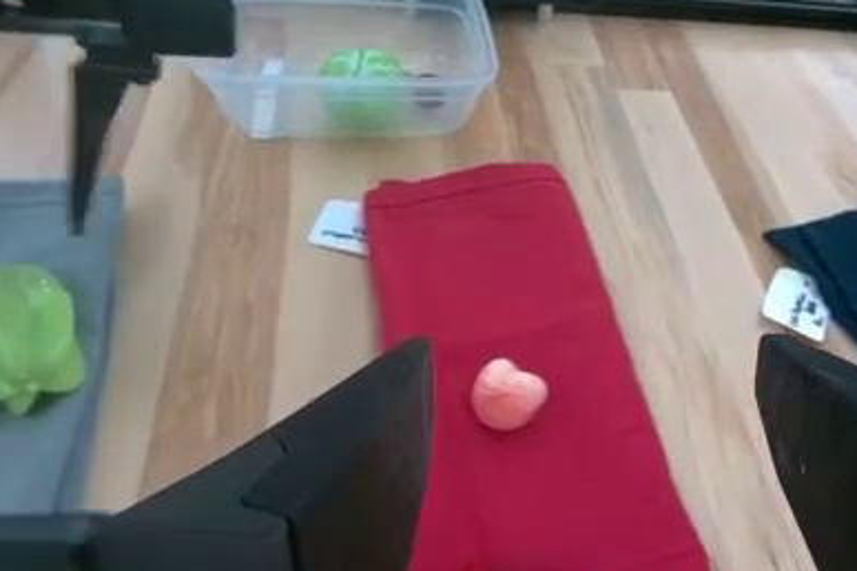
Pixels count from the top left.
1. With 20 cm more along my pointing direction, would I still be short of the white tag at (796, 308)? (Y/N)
Y
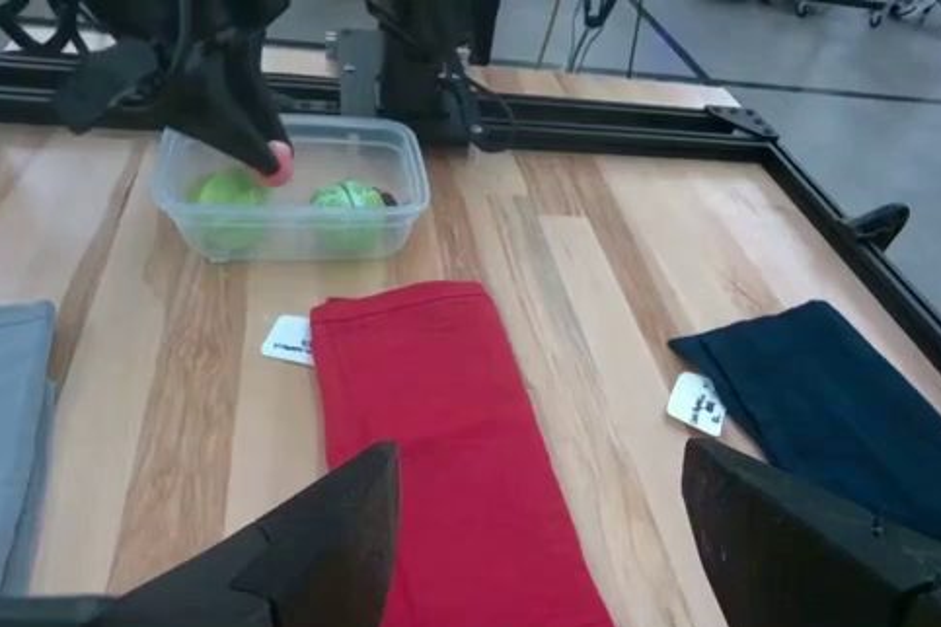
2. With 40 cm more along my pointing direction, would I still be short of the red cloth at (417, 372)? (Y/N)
N
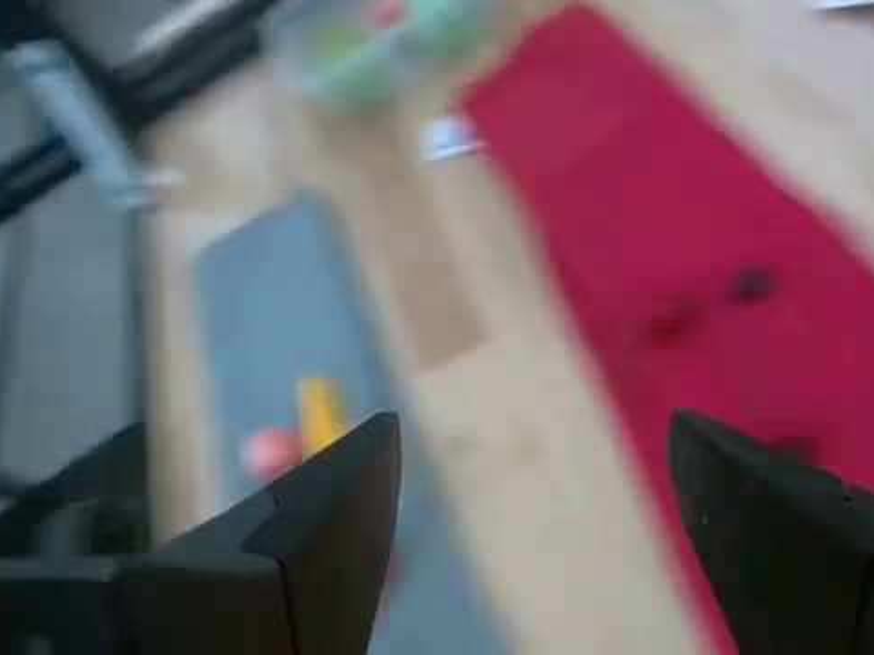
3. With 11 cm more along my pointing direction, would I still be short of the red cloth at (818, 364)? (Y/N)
Y
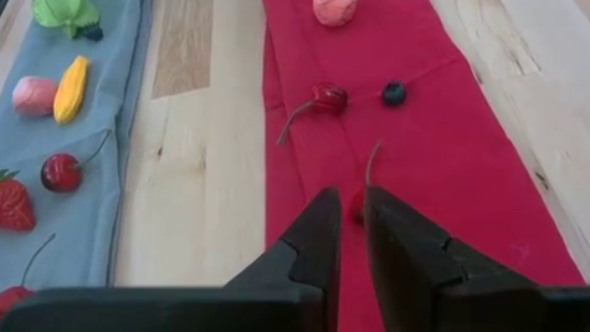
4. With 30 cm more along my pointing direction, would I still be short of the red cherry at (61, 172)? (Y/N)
N
